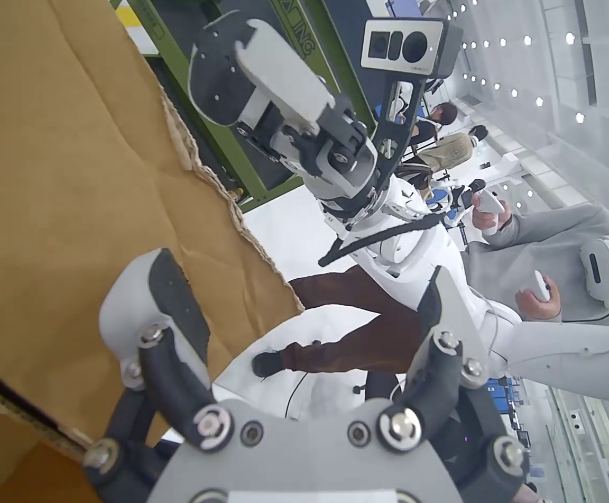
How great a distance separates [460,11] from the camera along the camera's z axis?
4.964 meters

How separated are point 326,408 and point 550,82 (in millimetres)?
6510

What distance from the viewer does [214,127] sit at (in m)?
0.722

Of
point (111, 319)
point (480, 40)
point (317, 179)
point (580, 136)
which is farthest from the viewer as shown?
point (480, 40)

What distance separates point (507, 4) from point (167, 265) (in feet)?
23.121

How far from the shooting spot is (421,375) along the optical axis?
2.91 inches

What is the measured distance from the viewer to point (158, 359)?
0.229ft

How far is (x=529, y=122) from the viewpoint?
5.146m

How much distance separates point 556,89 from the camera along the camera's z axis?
410.7cm

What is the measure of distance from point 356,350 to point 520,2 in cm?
654.3

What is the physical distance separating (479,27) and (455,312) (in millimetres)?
7612

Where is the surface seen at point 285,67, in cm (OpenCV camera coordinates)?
(-0.9, -8.5, 11.5)

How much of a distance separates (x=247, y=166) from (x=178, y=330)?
2.443ft

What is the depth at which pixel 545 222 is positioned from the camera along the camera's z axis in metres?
0.688

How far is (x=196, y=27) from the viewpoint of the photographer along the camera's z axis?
0.760 metres

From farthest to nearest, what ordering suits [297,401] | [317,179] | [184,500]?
[297,401] > [317,179] > [184,500]

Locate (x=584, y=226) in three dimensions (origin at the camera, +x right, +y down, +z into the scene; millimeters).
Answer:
(755, -68, 619)

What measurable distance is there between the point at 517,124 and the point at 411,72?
294.45 inches

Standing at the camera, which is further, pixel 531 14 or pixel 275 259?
pixel 531 14

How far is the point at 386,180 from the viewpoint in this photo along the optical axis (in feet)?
0.740

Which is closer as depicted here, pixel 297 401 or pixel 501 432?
pixel 501 432

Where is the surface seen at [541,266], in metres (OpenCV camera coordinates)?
(0.656, 0.042, 0.659)

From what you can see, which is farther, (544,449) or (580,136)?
(580,136)
